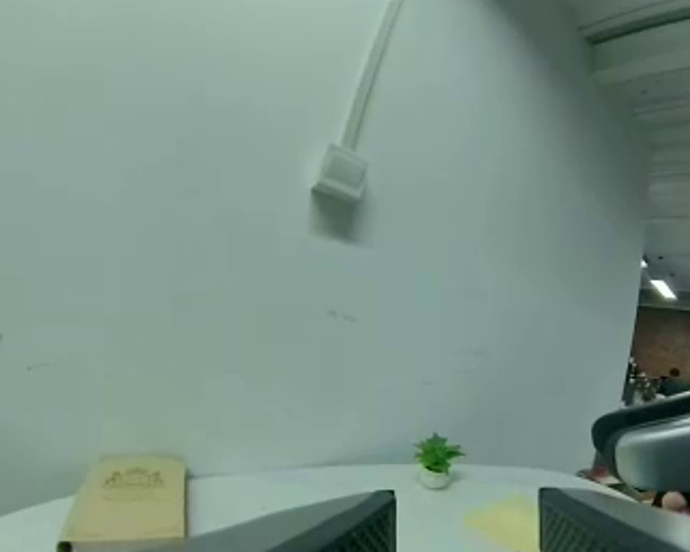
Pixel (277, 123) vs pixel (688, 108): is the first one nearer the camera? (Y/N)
Y
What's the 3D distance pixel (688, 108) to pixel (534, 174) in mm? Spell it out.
One thousand three hundred eighty-one millimetres
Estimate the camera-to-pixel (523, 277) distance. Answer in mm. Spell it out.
Eight hundred ninety-one millimetres
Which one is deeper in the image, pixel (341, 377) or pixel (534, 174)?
Pixel (534, 174)
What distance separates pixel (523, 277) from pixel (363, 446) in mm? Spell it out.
Six hundred eighty-one millimetres
